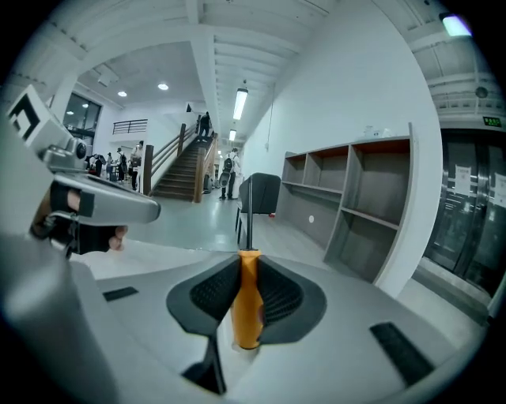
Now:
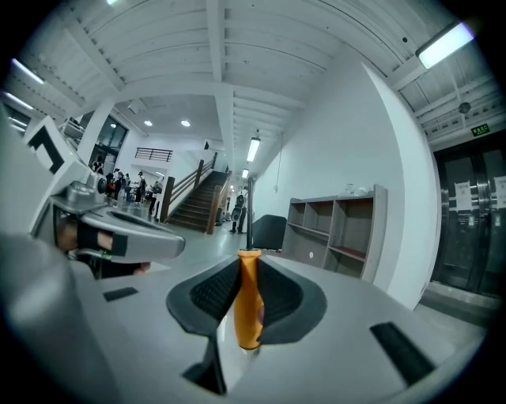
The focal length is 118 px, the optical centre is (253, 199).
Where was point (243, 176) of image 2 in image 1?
[231, 138]
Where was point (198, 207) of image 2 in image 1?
[183, 175]
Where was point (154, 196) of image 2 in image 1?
[135, 169]
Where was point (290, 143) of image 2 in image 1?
[284, 92]
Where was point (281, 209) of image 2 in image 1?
[273, 168]
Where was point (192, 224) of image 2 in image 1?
[178, 194]
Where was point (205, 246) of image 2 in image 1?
[194, 216]
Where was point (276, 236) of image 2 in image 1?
[268, 198]
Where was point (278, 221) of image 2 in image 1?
[271, 181]
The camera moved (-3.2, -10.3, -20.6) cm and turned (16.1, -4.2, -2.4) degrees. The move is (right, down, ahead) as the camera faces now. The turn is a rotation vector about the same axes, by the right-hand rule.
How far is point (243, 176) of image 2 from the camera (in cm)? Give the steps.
Same point in image 1: (231, 138)
Lens distortion: small
Without the rotation = (231, 138) rotated by (-16.1, 4.2, 2.4) degrees = (243, 175)
Disparity in y = 175 − 176 = -1 px, too small to triangulate
Depth by eye ≈ 453.3 cm
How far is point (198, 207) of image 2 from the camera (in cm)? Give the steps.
Same point in image 1: (183, 175)
Lens distortion: too large to triangulate
Depth by eye ≈ 353.0 cm
